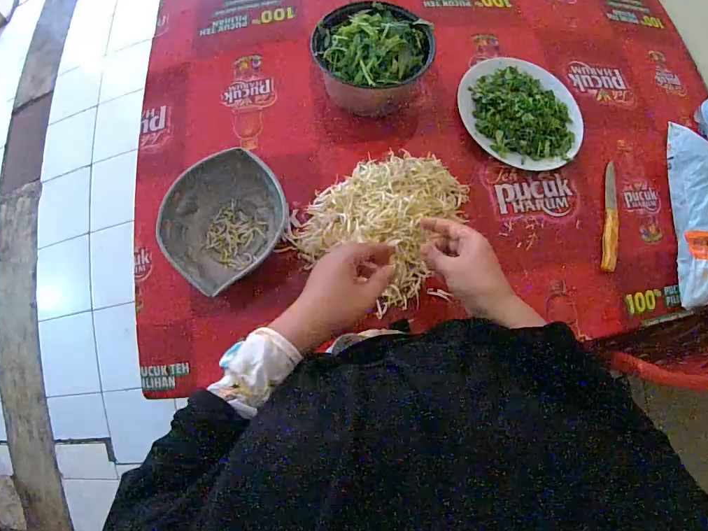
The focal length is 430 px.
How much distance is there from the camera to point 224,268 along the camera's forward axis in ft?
1.950

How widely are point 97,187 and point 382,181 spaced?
1.325 meters

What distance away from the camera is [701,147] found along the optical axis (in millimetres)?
558

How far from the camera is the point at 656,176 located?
25.47 inches

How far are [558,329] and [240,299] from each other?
0.471 meters

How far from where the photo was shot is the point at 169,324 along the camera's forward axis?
0.591 meters

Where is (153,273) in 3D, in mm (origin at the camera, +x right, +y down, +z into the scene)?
(-307, 10, 608)

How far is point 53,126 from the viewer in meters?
1.429

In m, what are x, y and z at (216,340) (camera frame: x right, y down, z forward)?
(-0.197, 0.106, 0.588)

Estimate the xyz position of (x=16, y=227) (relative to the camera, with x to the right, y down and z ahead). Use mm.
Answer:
(-1385, -171, 1358)

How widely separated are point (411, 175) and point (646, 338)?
46.1 centimetres

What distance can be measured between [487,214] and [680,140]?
0.411 metres

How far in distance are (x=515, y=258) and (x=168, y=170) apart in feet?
1.843

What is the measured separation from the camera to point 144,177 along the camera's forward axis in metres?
0.640

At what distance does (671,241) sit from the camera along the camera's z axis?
61.9 centimetres

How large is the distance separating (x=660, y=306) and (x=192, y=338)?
75.7 centimetres

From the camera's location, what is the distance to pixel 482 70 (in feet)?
2.172

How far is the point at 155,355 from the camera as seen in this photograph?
579mm
